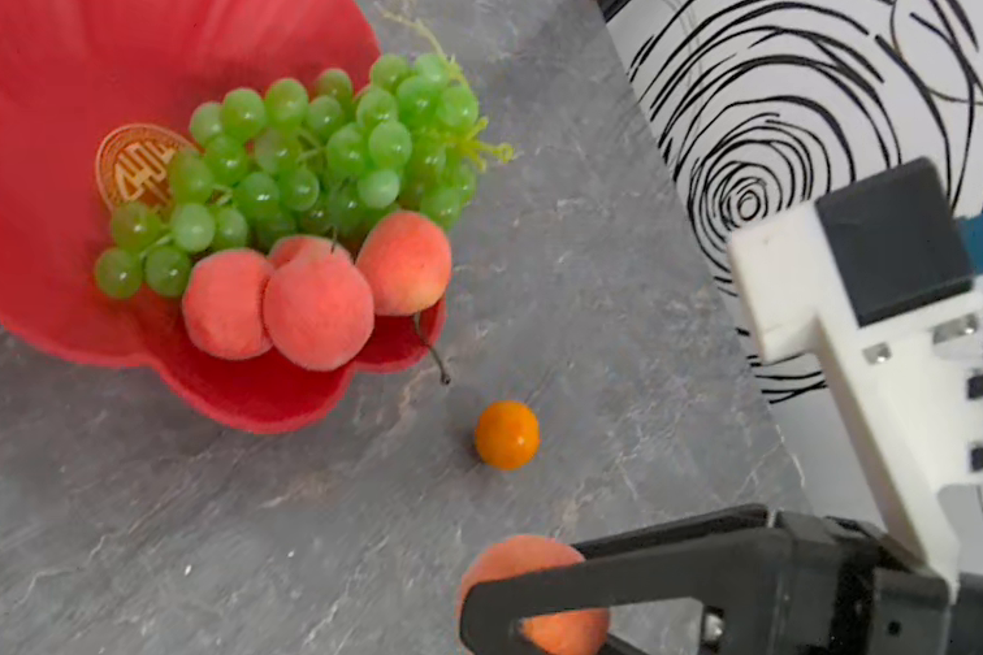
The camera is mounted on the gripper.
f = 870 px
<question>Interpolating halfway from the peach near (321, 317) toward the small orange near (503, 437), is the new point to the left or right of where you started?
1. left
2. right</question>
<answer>2</answer>
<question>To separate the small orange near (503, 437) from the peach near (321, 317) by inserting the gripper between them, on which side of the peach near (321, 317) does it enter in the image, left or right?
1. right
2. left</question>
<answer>1</answer>
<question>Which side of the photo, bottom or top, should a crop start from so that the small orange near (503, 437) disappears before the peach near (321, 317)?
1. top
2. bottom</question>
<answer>2</answer>
